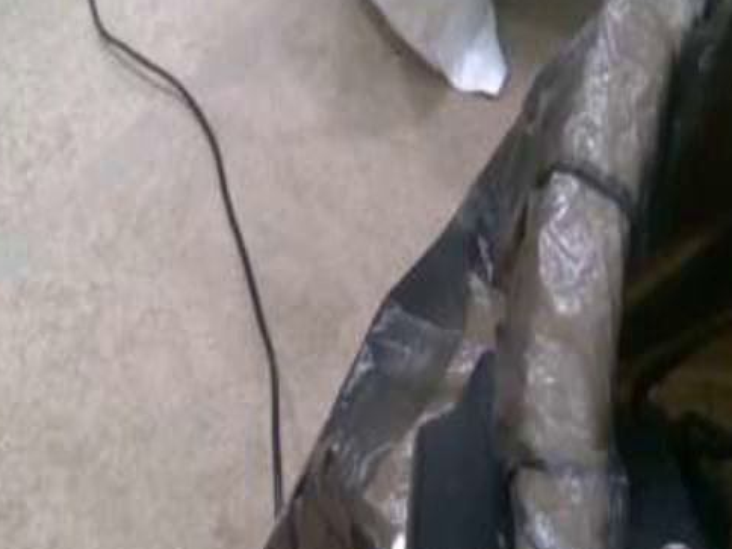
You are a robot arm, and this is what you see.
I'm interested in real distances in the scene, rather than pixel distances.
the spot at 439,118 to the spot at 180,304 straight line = 307 mm
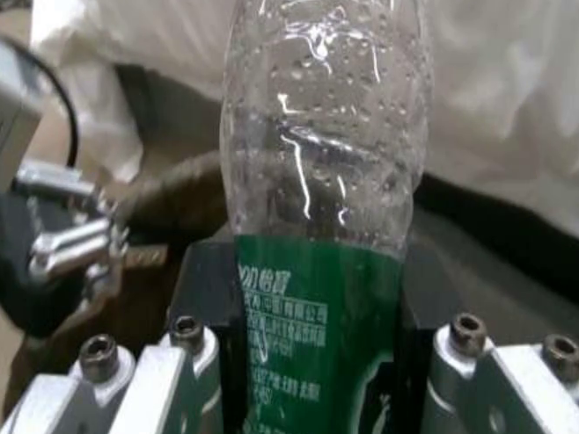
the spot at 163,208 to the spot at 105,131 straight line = 884 mm
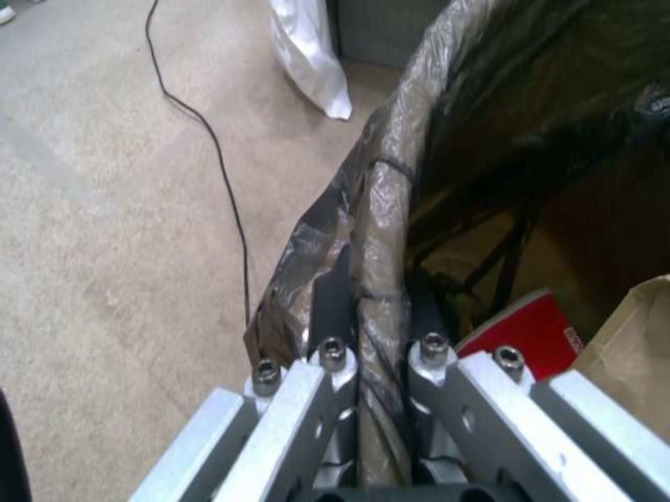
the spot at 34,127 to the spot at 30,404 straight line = 617 mm
